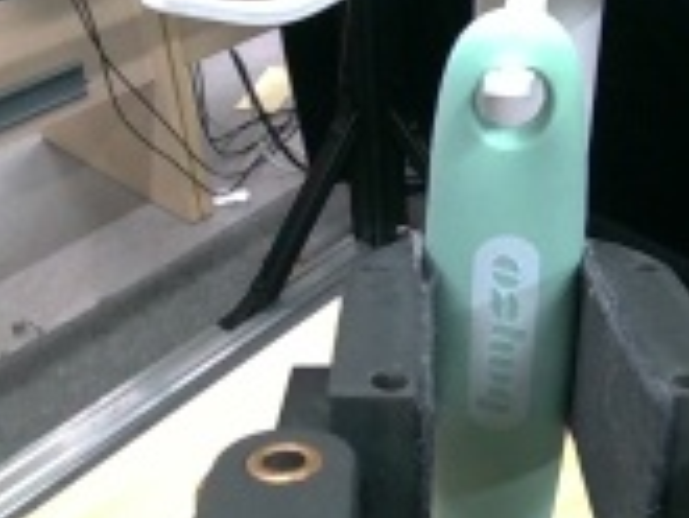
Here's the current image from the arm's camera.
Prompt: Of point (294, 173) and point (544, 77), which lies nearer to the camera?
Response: Point (544, 77) is closer to the camera.

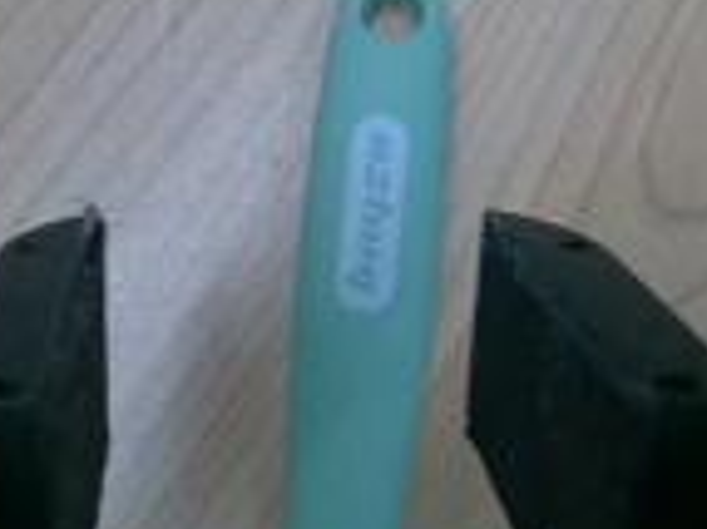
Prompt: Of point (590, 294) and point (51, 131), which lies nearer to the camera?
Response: Point (590, 294) is closer to the camera.

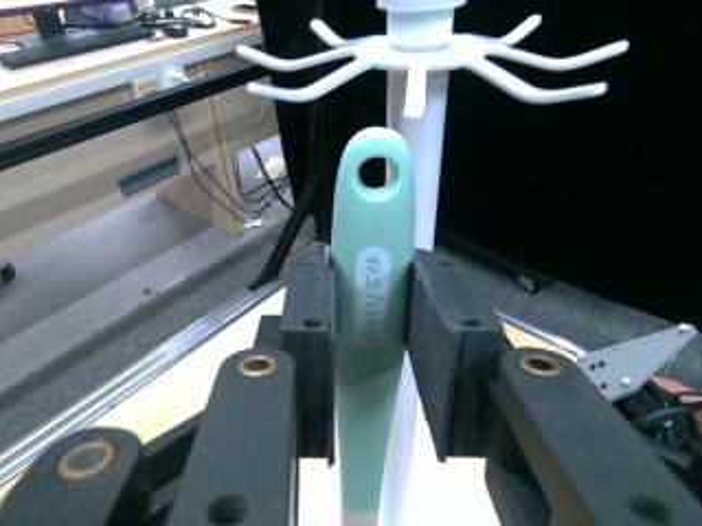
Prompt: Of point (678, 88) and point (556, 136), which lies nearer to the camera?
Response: Point (678, 88) is closer to the camera.

